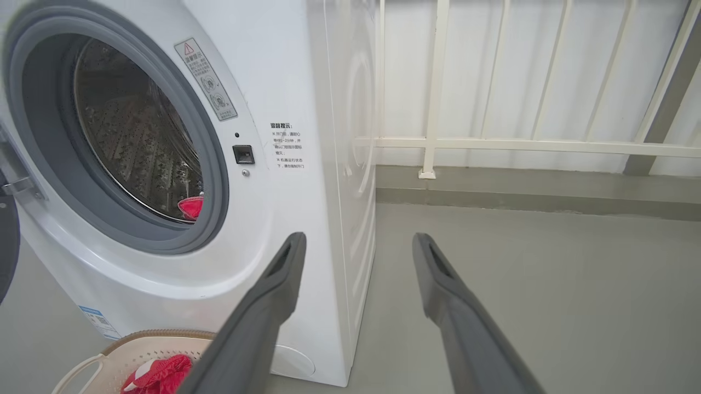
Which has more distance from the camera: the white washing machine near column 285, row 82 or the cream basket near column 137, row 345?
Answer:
cream basket
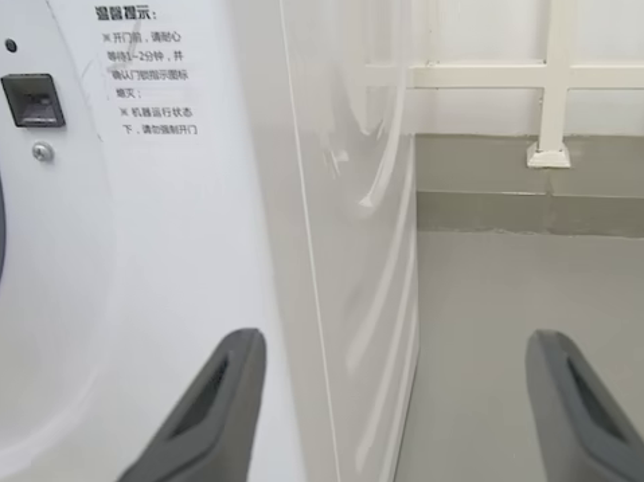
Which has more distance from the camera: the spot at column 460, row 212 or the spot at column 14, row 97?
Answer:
spot at column 460, row 212
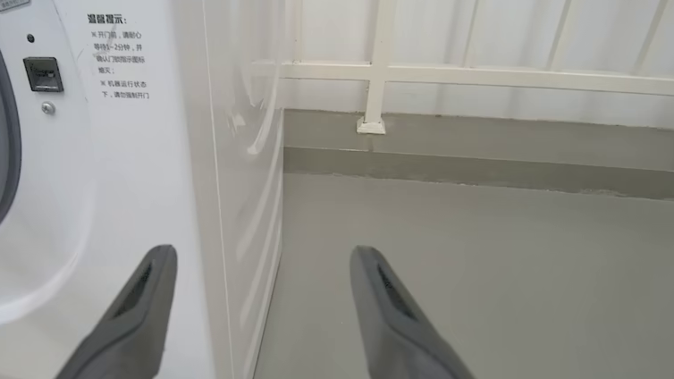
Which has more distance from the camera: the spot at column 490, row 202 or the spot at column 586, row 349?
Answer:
spot at column 490, row 202
